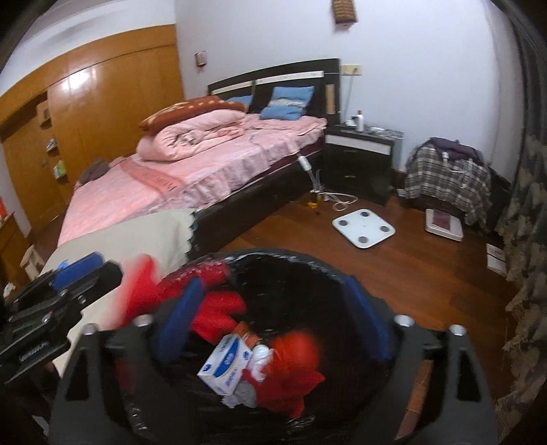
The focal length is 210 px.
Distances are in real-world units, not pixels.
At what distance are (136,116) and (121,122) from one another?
263 millimetres

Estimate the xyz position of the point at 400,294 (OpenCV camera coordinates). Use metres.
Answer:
(0.539, 0.302, 0.742)

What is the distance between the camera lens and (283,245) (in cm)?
109.7

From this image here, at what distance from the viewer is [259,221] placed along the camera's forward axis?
1.29 meters

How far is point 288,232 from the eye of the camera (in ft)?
3.88

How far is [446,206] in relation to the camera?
3.345 ft

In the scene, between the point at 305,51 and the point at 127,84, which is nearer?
the point at 305,51

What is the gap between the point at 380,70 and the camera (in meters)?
1.06

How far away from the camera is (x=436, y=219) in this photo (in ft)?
3.33

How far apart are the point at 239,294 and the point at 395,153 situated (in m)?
1.29

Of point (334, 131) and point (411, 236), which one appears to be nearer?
point (411, 236)

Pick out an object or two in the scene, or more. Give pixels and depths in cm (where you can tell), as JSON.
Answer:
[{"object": "red bag", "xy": [294, 356]}, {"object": "bin", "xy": [302, 302], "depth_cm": 31.2}]

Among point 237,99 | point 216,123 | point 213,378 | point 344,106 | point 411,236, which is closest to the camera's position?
point 213,378

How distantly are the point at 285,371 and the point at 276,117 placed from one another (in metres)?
1.68

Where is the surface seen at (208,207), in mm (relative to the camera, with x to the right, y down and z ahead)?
(-327, -81, 1000)

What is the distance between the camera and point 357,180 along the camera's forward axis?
132.4cm

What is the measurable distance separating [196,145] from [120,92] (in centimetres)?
251.0

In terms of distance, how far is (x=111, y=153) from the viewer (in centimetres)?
231.4
